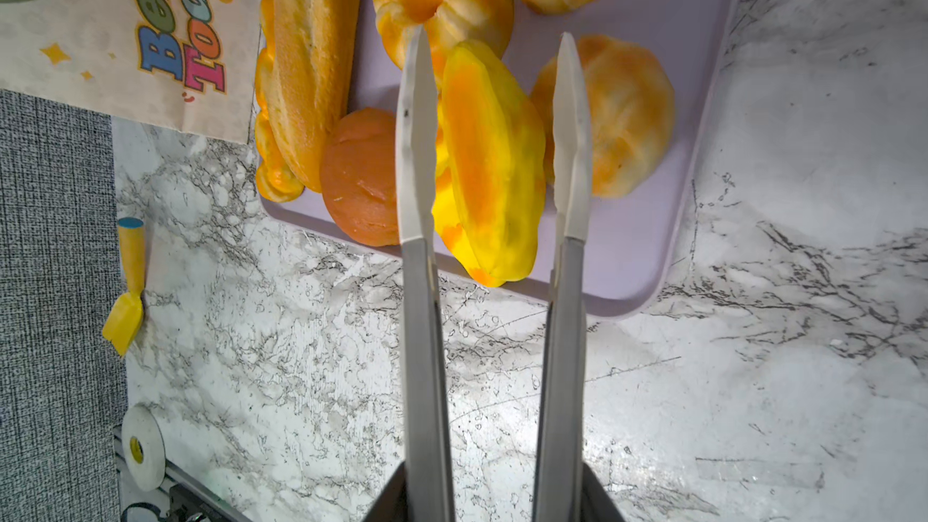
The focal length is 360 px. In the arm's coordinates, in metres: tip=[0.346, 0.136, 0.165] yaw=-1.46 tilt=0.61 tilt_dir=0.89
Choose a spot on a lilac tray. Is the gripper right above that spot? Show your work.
Lilac tray: pixel (663, 9)
Spot straight below the gripper: (493, 484)
Gap right in the image ≈ 0.036 m
Gap up in the image ≈ 0.184 m
Image right, in the arm's axes = (cos(yaw), sin(yaw)) = (cos(-1.46), sin(-1.46)) = (0.111, -0.994)
Image up, in the arm's axes = (-sin(yaw), cos(yaw)) = (0.994, 0.111)
Move = gap right × image right + gap up × image up = 0.036 × (0.111, -0.994) + 0.184 × (0.994, 0.111) = (0.187, -0.015) m
Target = tip + move = (0.346, 0.136) + (0.187, -0.015) = (0.533, 0.121) m
Distance to move = √(0.187² + (-0.015)²) = 0.188 m
Lined up (within 0.02 m)? 0.188 ≥ 0.02, so no
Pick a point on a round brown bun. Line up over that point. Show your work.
Round brown bun: pixel (357, 165)
Spot straight below the gripper: (493, 484)
Gap right in the image ≈ -0.152 m
Gap up in the image ≈ 0.117 m
Image right, in the arm's axes = (cos(yaw), sin(yaw)) = (cos(-1.46), sin(-1.46)) = (0.111, -0.994)
Image up, in the arm's axes = (-sin(yaw), cos(yaw)) = (0.994, 0.111)
Move = gap right × image right + gap up × image up = -0.152 × (0.111, -0.994) + 0.117 × (0.994, 0.111) = (0.099, 0.164) m
Target = tip + move = (0.346, 0.136) + (0.099, 0.164) = (0.445, 0.300) m
Distance to move = √(0.099² + 0.164²) = 0.192 m
Lined up before the move (within 0.02 m)? 0.192 ≥ 0.02, so no
